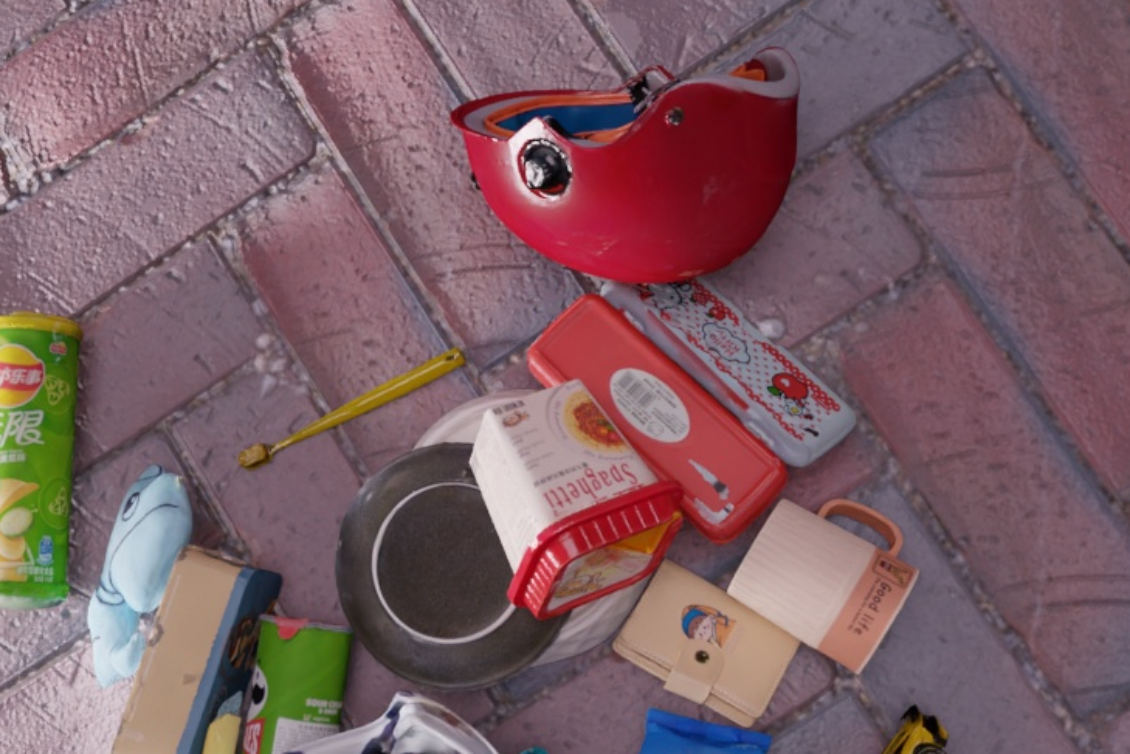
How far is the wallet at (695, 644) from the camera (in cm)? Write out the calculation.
Edges: (636, 604), (776, 690)
True size across the line of sight: about 11.6 cm
Apparent size = sqrt((776 - 636)^2 + (690 - 604)^2) = 164 px
Focal length: about 1420 px
Distance from the camera = focal length * true size / apparent size = 1420 * 11.6 / 164 = 100.4 cm
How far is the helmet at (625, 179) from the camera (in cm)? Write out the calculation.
Edges: (466, 159), (799, 100)
True size across the line of sight: about 23.5 cm
Apparent size = sqrt((799 - 466)^2 + (159 - 100)^2) = 338 px
Distance from the camera = focal length * true size / apparent size = 1420 * 23.5 / 338 = 98.7 cm
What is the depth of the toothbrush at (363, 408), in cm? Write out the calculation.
Edges: (238, 464), (464, 354)
True size across the line of sight: about 19.1 cm
Apparent size = sqrt((464 - 238)^2 + (464 - 354)^2) = 251 px
Distance from the camera = focal length * true size / apparent size = 1420 * 19.1 / 251 = 108.1 cm
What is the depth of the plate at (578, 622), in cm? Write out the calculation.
Edges: (472, 399), (601, 646)
True size across the line of sight: about 20.3 cm
Apparent size = sqrt((601 - 472)^2 + (646 - 399)^2) = 279 px
Distance from the camera = focal length * true size / apparent size = 1420 * 20.3 / 279 = 103.3 cm
